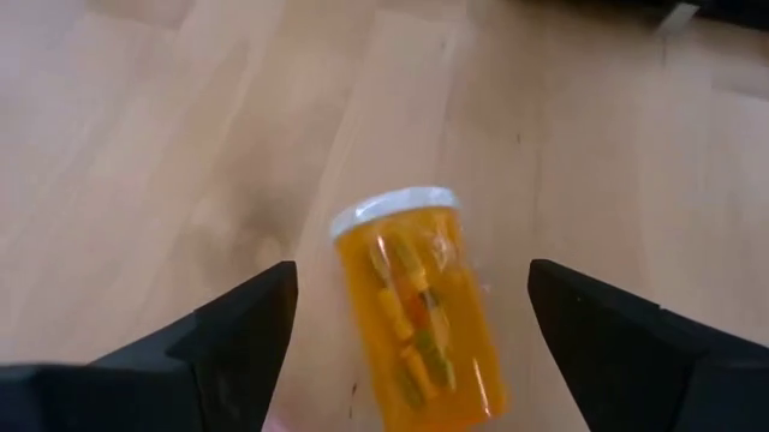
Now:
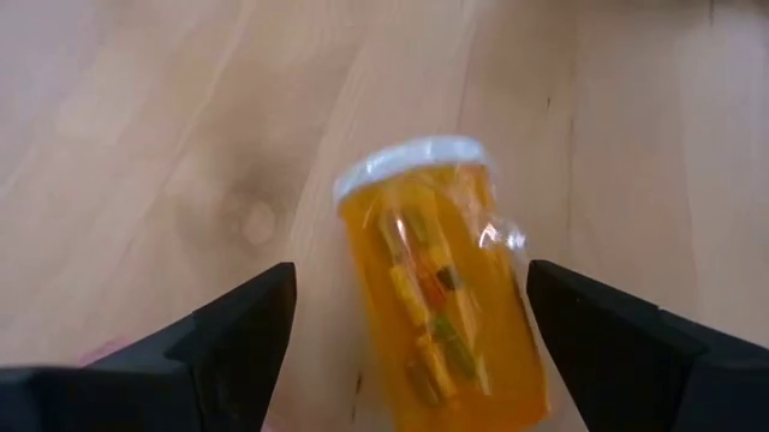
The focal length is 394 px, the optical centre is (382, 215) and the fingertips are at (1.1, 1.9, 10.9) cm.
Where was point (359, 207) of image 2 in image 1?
[352, 242]
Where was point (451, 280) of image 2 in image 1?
[427, 302]
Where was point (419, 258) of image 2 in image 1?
[403, 284]
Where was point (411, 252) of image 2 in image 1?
[396, 279]
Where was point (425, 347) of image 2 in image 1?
[409, 357]
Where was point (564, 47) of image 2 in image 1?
[533, 89]
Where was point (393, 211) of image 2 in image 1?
[380, 246]
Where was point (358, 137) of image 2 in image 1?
[352, 176]
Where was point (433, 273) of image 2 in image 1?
[415, 296]
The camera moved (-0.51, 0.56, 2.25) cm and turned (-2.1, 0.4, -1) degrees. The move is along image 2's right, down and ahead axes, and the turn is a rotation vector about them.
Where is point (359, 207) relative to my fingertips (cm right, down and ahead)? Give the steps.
Match in image 1: (352, 242)
Lens distortion: small
Without the rotation = (352, 242) rotated by (2.1, -0.4, 1) degrees = (349, 227)
Disparity in y = 227 − 207 = 20 px
Pixels from centre = 227 − 215 = 12 px
Depth = (focal length × move down − pixels from centre × move ahead) / disparity = (394 × 0.56 − 12 × 2.25) / 20 = (220.64 − 27) / 20 = 193.64 / 20 = 9.7 cm
Right of the camera = (x − centre x) × depth / focal length = (359 − 382) × 9.7 / 394 = -0.6 cm
Down from the camera = (y − centre y) × depth / focal length = (207 − 215) × 9.7 / 394 = -0.2 cm
From the fingertips = (right, down, depth) − fingertips = (-0.6, -0.2, 9.7) − (1.1, 1.9, 10.9) = (-1.7, -2.1, -1.2) cm
Between the fingers? no
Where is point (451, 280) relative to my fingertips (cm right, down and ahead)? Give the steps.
Match in image 1: (427, 302)
Lens distortion: small
Without the rotation = (427, 302) rotated by (2.1, -0.4, 1) degrees = (423, 288)
Disparity in x = 423 − 451 = -28 px
Pixels from centre = 423 − 382 = 41 px
Depth = (focal length × move right − pixels from centre × move ahead) / disparity = (394 × (-0.51) − 41 × 2.25) / (-28) = (-200.94 − 92.25) / (-28) = -293.19 / (-28) = 10.5 cm
Right of the camera = (x − centre x) × depth / focal length = (451 − 382) × 10.5 / 394 = 1.8 cm
Down from the camera = (y − centre y) × depth / focal length = (280 − 215) × 10.5 / 394 = 1.7 cm
From the fingertips = (right, down, depth) − fingertips = (1.8, 1.7, 10.5) − (1.1, 1.9, 10.9) = (0.7, -0.2, -0.4) cm
Between the fingers? yes
